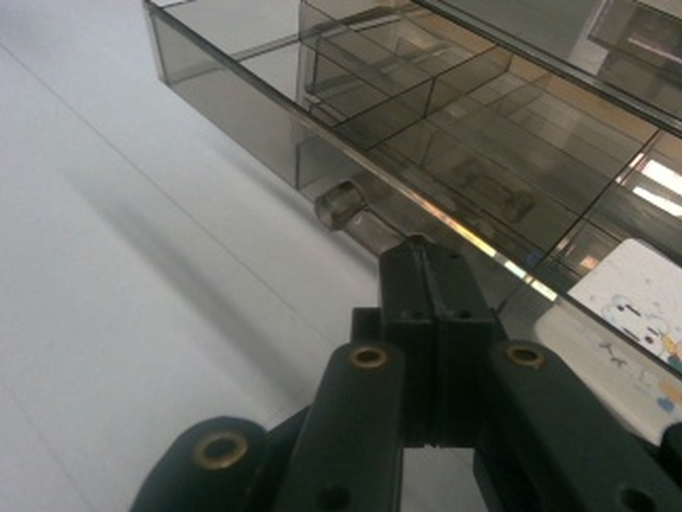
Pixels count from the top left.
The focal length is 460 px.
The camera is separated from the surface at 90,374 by 0.17m.
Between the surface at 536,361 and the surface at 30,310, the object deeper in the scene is the surface at 30,310.
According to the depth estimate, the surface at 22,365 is 0.17m from the camera.
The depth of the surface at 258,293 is 0.20m.
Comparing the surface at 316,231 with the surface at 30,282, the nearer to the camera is the surface at 30,282.
